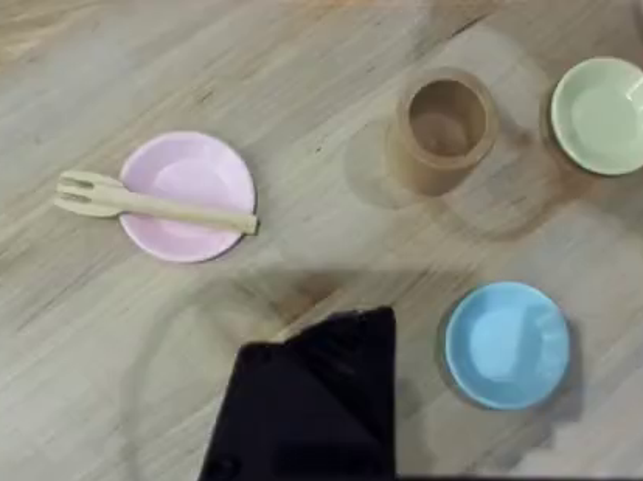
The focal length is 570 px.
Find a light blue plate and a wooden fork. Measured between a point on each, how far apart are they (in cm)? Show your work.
Light blue plate: at (507, 340), depth ≈ 35.8 cm
Wooden fork: at (93, 194), depth ≈ 32.1 cm
Gap across the image ≈ 25.7 cm
Depth gap = 35.8 − 32.1 = 3.7 cm
Distance = √(gap across the image² + depth gap²) = √(25.7² + 3.7²) = 26.0 cm
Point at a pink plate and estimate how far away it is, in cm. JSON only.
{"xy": [182, 168], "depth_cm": 34.2}
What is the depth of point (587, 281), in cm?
37.3
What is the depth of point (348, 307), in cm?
35.2
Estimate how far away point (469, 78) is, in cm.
31.5
